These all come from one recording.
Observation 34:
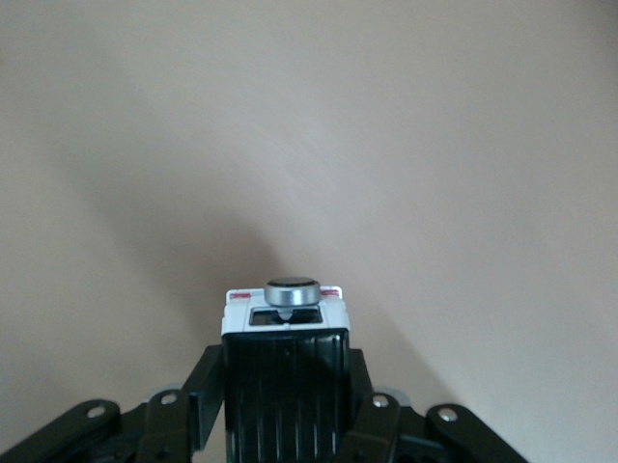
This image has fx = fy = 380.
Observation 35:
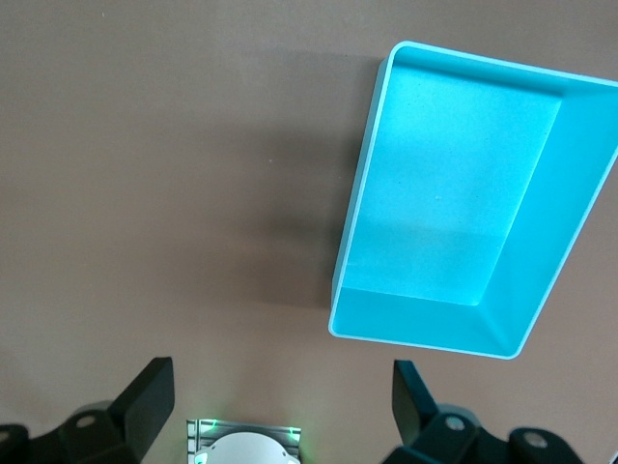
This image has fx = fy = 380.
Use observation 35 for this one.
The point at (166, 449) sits 66.6 cm from the camera.
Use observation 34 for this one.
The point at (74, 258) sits 28.7 cm from the camera.
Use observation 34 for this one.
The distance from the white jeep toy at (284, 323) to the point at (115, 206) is 21.2 cm.
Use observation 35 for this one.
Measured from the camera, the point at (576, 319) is 55.7 cm away.
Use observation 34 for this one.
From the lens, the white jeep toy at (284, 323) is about 13.8 cm away.
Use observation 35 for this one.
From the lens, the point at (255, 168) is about 46.6 cm away.
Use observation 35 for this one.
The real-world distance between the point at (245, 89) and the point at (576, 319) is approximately 57.3 cm.
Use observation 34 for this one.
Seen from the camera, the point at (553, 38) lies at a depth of 31.1 cm.
